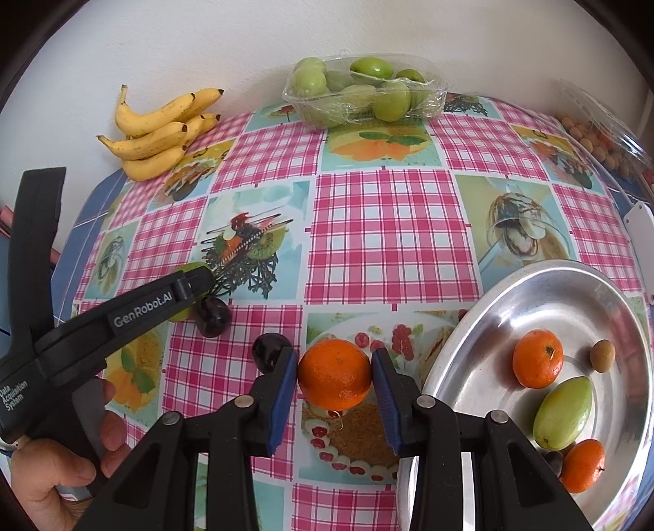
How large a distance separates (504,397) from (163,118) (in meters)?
0.501

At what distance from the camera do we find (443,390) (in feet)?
0.380

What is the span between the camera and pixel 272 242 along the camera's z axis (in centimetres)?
20.1

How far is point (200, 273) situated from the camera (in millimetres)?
167

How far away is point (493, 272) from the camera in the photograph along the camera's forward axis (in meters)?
0.157

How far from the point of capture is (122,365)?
18.6 cm

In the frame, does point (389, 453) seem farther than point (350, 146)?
No

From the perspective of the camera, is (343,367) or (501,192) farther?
(501,192)

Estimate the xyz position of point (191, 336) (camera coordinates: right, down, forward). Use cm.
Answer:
(-11.6, 4.0, 18.3)

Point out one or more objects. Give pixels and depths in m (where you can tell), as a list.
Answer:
- steel plate [572,286]
- orange [335,374]: 0.113 m
- small brown fruit [603,355]
- green mango [564,413]

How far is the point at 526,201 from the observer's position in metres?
0.170

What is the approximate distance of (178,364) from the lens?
0.176m

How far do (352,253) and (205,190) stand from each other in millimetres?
195

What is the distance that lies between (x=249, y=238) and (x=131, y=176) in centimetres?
32.6

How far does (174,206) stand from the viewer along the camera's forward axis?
253 mm

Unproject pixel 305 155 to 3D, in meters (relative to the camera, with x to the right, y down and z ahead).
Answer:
(-0.027, -0.139, 0.235)

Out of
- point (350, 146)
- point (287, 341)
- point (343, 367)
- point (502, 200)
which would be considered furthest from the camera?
point (350, 146)

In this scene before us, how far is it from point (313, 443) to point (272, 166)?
25.2cm
